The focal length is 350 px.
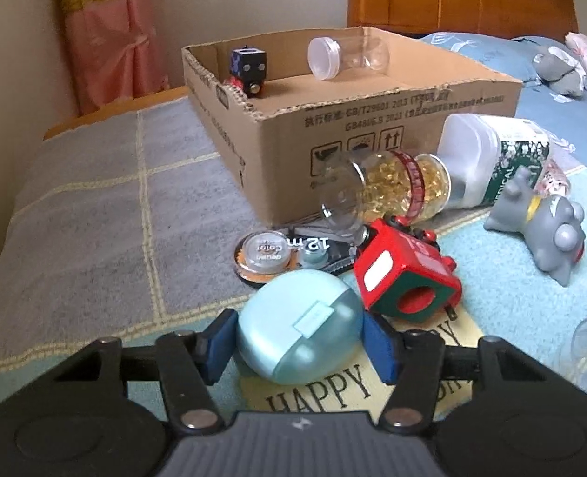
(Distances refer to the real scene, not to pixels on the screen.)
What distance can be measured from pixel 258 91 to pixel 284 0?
98.1 centimetres

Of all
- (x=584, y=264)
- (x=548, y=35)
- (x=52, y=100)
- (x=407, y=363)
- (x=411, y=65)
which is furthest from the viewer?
(x=548, y=35)

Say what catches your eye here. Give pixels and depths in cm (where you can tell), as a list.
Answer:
- black toy block (250, 66): 31.1 cm
- grey cat figurine (543, 234): 17.2 cm
- brown corrugated cardboard box (352, 127): 18.4 cm
- clear lidded jar (347, 55)
- dark green floral label (508, 164): 19.8 cm
- flat black tape cartridge (315, 245): 18.8 cm

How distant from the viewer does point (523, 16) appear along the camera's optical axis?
116.2cm

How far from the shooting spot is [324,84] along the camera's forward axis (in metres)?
0.376

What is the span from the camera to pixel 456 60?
29.3 centimetres

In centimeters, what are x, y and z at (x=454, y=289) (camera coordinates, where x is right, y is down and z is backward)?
(7.0, 2.2, -13.8)

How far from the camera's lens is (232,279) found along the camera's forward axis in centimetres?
18.6

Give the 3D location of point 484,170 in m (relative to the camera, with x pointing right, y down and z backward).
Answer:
(0.124, -0.044, -0.198)

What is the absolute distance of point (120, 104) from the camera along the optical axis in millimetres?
386

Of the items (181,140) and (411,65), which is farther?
(411,65)

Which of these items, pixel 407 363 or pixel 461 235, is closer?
pixel 407 363

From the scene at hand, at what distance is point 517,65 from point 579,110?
25.3 centimetres

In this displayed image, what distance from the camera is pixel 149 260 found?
194mm

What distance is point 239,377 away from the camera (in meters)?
0.145

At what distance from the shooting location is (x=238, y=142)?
0.658 ft

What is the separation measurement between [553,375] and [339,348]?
8.7cm

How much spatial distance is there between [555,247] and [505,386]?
0.157 m
